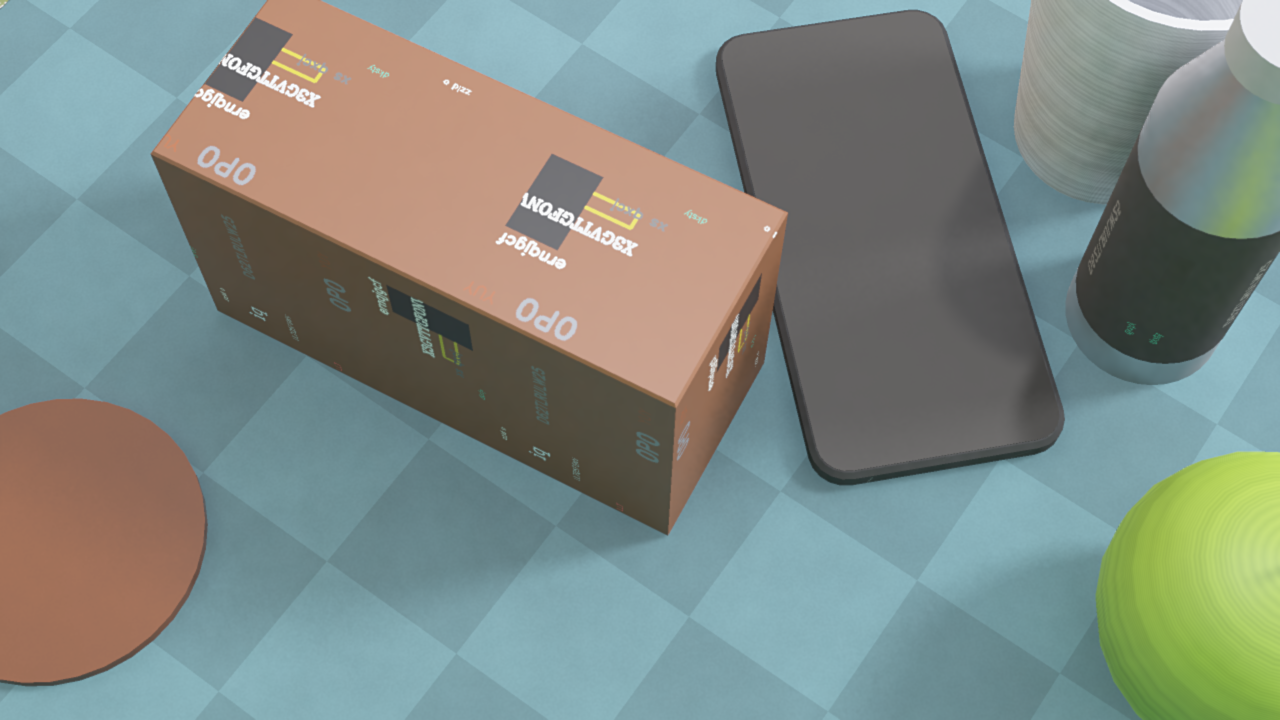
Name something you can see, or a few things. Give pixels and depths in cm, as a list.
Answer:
- box [476, 253]: 47.4 cm

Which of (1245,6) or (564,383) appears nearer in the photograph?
(1245,6)

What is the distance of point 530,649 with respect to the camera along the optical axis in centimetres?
52.3

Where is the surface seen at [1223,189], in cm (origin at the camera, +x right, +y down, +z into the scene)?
(14.6, -4.3, 46.5)

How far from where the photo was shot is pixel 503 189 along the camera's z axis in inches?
18.99

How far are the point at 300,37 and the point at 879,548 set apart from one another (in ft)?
0.716

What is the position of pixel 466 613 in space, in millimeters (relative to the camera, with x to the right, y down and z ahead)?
(-49, 72, 528)

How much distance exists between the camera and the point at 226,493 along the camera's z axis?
543mm

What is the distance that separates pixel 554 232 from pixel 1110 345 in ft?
0.588

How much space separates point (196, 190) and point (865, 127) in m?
0.216

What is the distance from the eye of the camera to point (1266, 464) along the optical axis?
47.7 cm

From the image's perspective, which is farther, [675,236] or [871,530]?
[871,530]

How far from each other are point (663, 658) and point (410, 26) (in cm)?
23.2

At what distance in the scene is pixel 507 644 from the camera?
0.524 metres

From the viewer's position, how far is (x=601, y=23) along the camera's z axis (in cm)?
61.7

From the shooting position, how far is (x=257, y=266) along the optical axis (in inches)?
20.40

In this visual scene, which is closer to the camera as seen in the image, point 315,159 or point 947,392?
point 315,159

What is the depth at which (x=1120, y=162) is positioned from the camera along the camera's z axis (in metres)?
0.560
